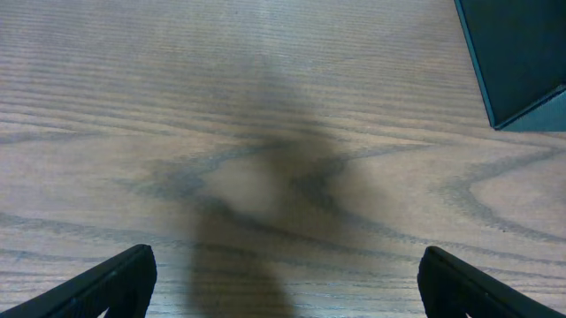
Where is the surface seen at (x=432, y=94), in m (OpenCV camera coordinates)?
(0.123, -0.055, 0.238)

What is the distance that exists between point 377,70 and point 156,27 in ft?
0.63

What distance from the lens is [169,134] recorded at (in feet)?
0.69

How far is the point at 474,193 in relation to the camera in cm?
21.0

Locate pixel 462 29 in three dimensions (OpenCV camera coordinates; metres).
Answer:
(0.167, -0.122, 0.267)

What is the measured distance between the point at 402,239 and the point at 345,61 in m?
0.15

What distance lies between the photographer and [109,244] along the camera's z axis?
182 millimetres

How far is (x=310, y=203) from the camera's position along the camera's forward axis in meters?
0.20

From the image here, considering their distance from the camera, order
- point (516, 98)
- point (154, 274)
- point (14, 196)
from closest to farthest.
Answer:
point (154, 274), point (14, 196), point (516, 98)

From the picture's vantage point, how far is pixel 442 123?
229mm

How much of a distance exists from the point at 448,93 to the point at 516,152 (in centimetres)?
6.9

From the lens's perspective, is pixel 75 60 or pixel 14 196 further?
pixel 75 60

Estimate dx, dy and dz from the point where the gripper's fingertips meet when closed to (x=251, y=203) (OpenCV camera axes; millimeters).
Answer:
(-22, -3, 101)

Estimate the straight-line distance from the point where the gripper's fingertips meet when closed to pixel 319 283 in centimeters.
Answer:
10.0

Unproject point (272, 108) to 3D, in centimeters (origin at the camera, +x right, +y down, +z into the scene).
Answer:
(-0.9, -4.0, 22.3)

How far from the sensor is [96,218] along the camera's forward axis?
18.7 centimetres

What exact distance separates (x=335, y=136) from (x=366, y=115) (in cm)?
3.2

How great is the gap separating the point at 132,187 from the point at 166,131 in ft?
0.15

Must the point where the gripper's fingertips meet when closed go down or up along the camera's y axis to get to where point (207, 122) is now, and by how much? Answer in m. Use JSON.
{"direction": "up", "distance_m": 0.062}

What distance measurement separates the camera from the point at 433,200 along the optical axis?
0.21m

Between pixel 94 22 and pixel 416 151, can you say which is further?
pixel 94 22

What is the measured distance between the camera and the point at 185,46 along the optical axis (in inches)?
9.38

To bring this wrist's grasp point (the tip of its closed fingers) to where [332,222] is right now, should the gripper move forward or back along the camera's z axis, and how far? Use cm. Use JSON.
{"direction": "forward", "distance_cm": 10.1}

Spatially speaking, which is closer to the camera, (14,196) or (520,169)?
(14,196)

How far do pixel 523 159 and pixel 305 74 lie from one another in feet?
0.60

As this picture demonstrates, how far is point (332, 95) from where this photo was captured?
0.757 feet

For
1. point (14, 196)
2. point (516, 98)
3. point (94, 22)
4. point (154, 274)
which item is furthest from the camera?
point (94, 22)
